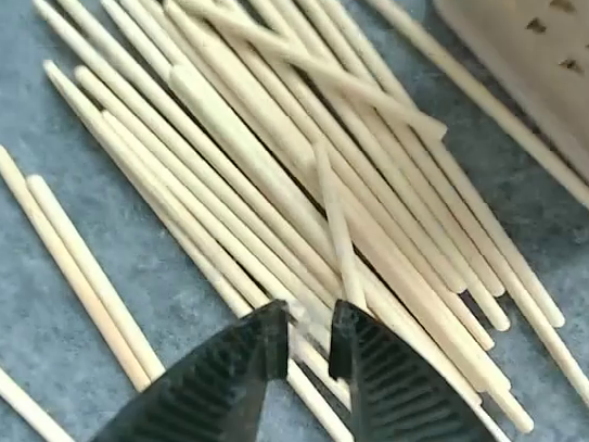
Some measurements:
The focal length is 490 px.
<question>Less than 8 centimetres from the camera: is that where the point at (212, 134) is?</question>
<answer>Nope</answer>
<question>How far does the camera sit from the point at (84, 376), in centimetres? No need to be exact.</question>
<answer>18</answer>
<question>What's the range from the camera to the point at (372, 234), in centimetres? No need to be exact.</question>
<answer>17</answer>
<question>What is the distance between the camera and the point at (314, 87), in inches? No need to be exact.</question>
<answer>7</answer>
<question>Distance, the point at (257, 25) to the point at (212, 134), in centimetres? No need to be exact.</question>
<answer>4</answer>
